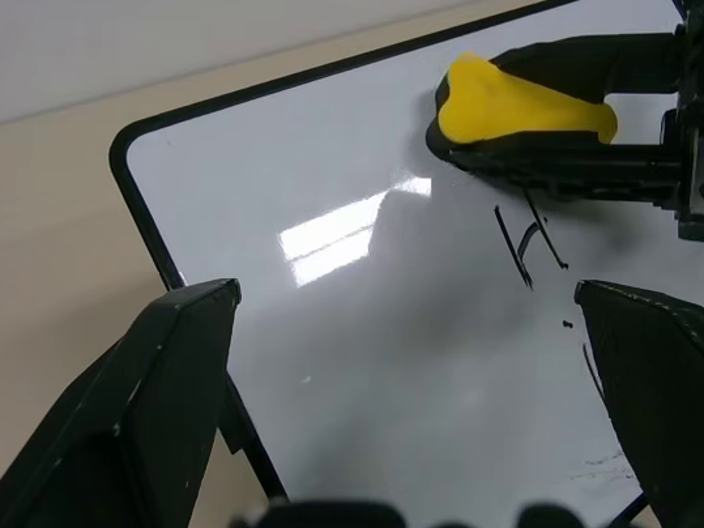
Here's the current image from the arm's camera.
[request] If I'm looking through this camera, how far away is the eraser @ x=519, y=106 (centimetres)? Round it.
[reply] 18 cm
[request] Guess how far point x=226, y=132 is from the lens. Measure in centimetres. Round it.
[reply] 16 cm
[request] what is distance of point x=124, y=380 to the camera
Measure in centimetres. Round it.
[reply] 7 cm
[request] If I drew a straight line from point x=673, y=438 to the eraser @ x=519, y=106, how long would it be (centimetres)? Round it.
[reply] 14 cm
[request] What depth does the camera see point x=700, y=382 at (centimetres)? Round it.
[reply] 7 cm
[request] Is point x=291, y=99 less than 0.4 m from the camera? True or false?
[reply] true
